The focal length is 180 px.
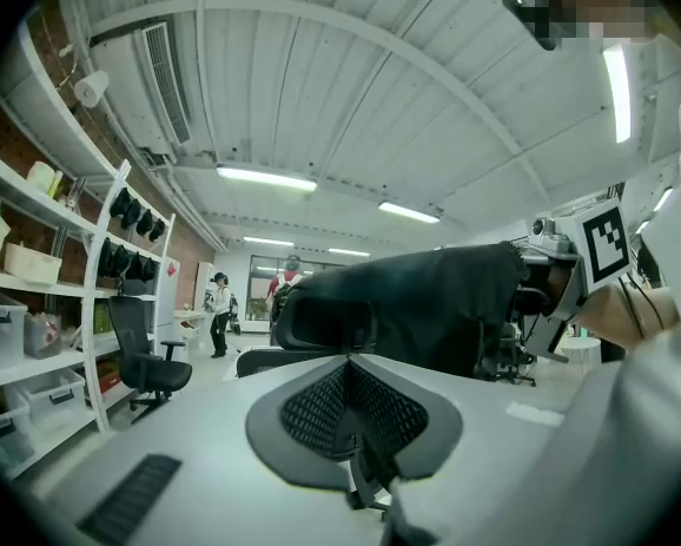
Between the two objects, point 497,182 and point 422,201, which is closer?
point 497,182

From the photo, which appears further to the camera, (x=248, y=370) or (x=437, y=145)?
(x=437, y=145)

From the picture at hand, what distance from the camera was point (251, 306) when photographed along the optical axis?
17.170 feet

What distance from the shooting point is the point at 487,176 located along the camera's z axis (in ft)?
6.229

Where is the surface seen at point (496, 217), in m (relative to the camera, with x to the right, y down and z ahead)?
(3.471, -1.209, 3.065)

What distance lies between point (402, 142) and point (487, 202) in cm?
223.7

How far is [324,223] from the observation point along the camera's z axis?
4183 mm

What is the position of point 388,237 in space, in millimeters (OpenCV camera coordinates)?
(1358, -1006, 4906)

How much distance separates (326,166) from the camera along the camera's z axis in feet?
7.296

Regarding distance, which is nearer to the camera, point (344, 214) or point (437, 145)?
point (437, 145)

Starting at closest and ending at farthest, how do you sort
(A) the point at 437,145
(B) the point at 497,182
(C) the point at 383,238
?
(A) the point at 437,145
(B) the point at 497,182
(C) the point at 383,238

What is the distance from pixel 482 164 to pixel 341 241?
3634mm

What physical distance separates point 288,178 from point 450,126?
6.410ft

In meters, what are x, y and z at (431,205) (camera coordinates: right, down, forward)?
(1.745, -1.283, 3.037)

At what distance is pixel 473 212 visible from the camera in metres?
3.059

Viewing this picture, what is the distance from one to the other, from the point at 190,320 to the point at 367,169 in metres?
4.069

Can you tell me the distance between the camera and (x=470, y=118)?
120.6 cm

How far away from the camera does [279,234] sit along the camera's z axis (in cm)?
448.8

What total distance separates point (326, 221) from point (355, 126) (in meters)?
2.502

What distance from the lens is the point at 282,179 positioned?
1957mm

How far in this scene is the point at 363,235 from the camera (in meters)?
4.818

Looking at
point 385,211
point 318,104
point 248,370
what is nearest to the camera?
point 248,370

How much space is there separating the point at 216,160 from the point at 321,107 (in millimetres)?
1244
